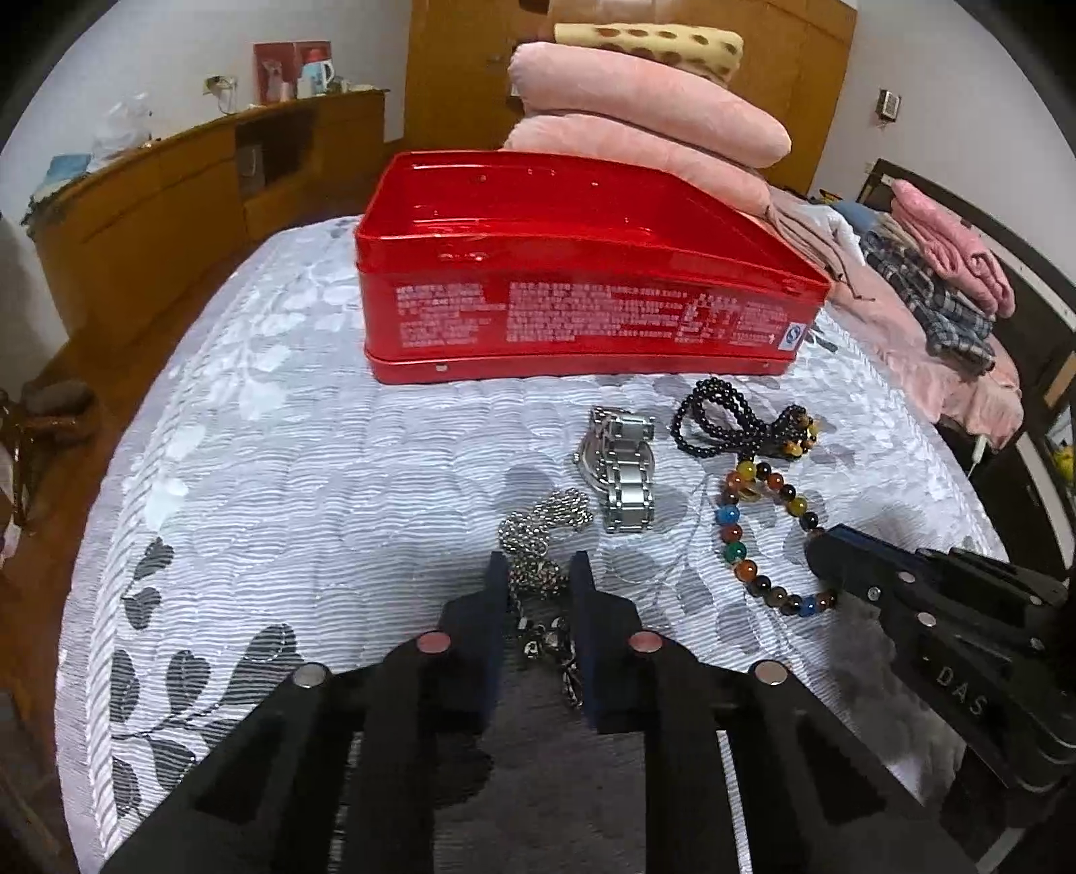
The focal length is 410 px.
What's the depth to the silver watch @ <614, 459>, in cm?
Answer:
14.5cm
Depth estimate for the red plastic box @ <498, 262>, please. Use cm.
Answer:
14.0cm
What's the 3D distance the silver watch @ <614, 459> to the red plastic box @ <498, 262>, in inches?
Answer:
3.3in
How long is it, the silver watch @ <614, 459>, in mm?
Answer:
44mm
